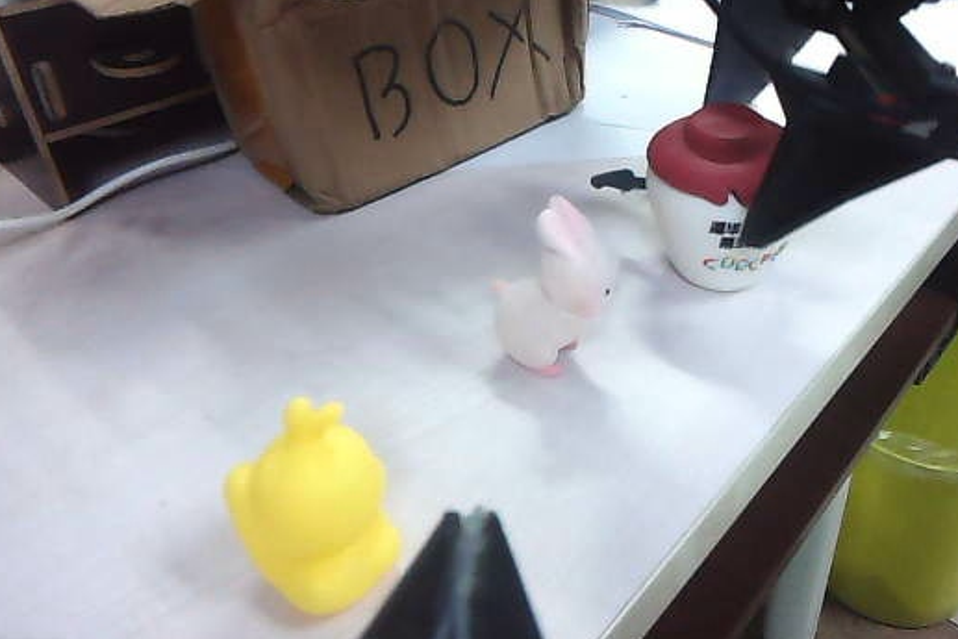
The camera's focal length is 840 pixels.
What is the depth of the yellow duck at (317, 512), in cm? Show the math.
Actual size ~ 5.1 cm
Endpoints: (270, 445), (370, 587)
Apparent size = sqrt((370 - 270)**2 + (587 - 445)**2) = 174 px
Distance = focal length * actual size / apparent size = 840 * 5.1 / 174 = 24.6 cm
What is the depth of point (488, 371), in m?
0.326
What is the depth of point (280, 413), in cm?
31.2
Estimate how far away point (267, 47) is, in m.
0.377
